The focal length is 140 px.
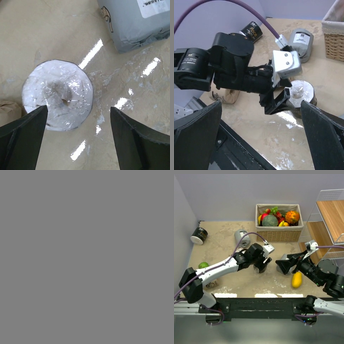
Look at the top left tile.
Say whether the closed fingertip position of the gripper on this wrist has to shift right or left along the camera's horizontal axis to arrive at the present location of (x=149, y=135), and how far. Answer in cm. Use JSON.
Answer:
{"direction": "right", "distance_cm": 4.2}

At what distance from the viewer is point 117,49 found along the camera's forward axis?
0.242 meters

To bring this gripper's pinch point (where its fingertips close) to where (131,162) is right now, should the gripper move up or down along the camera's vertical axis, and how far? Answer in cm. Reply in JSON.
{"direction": "down", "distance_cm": 2.1}

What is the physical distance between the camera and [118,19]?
203 mm

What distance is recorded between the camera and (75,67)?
7.40 inches

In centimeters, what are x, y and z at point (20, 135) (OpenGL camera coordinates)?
(-4.0, -3.2, -8.5)

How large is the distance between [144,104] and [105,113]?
0.083 metres

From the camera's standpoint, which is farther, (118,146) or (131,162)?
(118,146)

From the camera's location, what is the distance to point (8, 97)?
0.300 meters

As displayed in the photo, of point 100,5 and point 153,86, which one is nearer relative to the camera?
point 100,5

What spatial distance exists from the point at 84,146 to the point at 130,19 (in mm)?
254

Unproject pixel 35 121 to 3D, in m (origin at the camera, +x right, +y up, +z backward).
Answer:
(-0.040, -0.030, -0.112)

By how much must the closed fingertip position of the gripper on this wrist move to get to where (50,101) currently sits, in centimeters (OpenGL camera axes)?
(-3.8, 0.4, -3.5)

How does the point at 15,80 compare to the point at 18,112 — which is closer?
the point at 18,112

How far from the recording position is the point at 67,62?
190 mm

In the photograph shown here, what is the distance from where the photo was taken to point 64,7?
0.290 metres

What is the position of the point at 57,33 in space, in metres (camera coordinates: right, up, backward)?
(-0.057, 0.109, -0.292)

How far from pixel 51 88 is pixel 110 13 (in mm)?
145

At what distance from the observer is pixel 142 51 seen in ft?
0.932

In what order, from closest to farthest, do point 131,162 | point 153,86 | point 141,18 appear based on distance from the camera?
point 131,162 < point 141,18 < point 153,86

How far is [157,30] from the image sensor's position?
0.642 feet

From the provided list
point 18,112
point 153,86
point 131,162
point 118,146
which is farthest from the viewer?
point 153,86

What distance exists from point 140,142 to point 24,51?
0.966ft

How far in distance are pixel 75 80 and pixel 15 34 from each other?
204 millimetres

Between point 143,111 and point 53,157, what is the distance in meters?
0.216

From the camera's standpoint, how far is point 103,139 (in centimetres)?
29.2

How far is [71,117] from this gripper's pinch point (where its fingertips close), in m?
0.041
